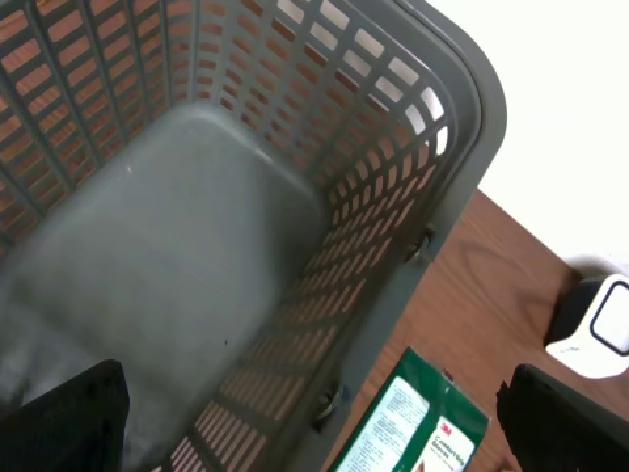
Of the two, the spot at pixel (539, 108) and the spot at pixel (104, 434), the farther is the spot at pixel (539, 108).
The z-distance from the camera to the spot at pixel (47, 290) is 40.4 centimeters.
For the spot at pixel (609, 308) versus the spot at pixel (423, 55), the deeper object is the spot at pixel (609, 308).
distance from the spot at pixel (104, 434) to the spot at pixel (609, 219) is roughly 62.7 centimeters
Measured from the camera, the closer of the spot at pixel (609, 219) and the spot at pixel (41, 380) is the spot at pixel (41, 380).
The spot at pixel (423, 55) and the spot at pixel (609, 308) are 44.1 centimeters apart.
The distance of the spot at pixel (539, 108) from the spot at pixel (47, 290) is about 55.8 centimeters.
